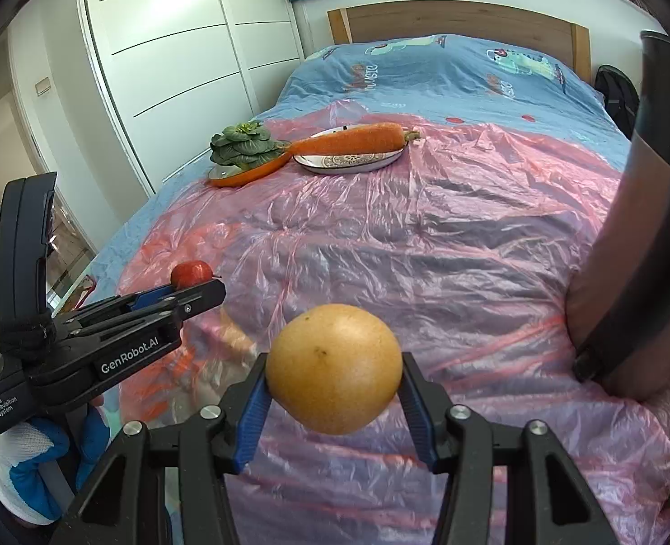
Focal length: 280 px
Input: For this image, determine the depth of the big yellow-orange grapefruit at (x=335, y=367). (Unit: mm)
Output: 85 mm.
Input: Which lies at the greater depth: pixel (x=270, y=382) or pixel (x=415, y=473)?
Output: Pixel (x=415, y=473).
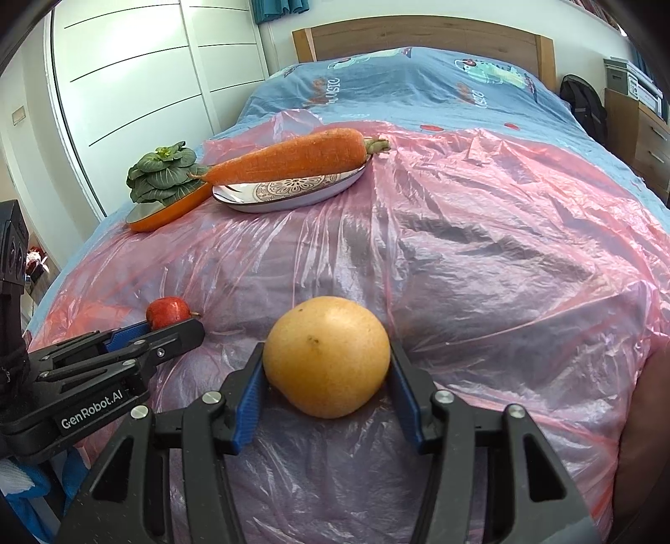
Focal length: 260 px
Input: For this image, determine the depth of pixel (x=275, y=474). (Unit: mm)
Output: 82 mm.
Input: Which lies at the greater depth: pixel (x=425, y=426) or pixel (x=274, y=75)?
Output: Pixel (x=274, y=75).
